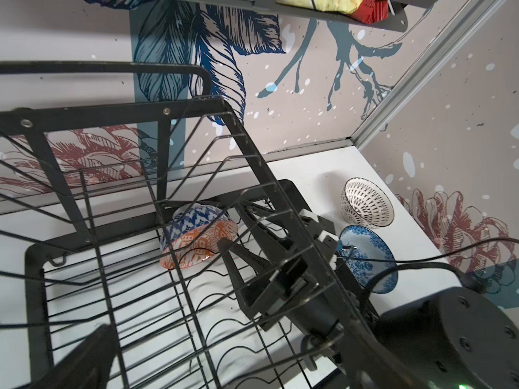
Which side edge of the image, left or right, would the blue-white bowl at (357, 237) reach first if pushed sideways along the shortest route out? Right
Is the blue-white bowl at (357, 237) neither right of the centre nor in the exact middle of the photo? No
